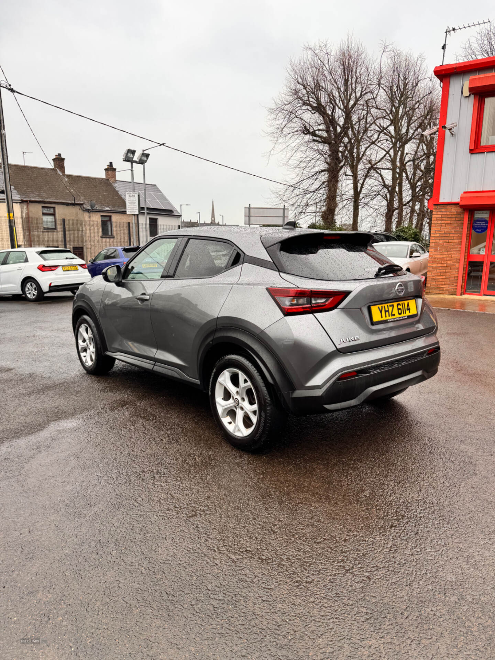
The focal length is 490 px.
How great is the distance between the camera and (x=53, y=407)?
4.68 metres

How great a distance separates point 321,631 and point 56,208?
123 ft

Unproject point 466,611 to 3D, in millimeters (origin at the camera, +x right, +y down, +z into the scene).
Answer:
(926, 1193, 2057)

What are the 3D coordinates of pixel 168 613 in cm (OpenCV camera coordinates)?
(-34, 120, 206)

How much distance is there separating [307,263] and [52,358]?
467 centimetres

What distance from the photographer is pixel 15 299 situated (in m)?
15.0

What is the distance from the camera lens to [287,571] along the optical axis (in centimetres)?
233

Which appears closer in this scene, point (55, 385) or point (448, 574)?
point (448, 574)

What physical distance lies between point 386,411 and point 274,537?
2239 millimetres

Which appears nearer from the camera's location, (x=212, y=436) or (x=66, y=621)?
(x=66, y=621)

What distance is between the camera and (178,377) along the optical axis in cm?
412

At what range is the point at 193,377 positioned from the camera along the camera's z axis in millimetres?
3973

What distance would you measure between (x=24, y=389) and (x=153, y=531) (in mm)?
3283

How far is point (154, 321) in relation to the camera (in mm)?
4316

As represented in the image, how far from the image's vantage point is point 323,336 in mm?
3125

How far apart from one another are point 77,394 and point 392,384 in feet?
10.7

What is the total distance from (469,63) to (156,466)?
13.1m

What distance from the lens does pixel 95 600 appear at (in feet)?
7.04

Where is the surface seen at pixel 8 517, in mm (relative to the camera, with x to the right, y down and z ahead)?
(-1372, 1080, 2793)

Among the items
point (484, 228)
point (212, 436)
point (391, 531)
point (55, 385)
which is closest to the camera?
point (391, 531)

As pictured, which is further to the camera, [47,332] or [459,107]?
[459,107]

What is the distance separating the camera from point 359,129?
95.7 ft

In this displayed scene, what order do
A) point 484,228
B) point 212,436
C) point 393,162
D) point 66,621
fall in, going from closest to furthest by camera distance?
point 66,621, point 212,436, point 484,228, point 393,162
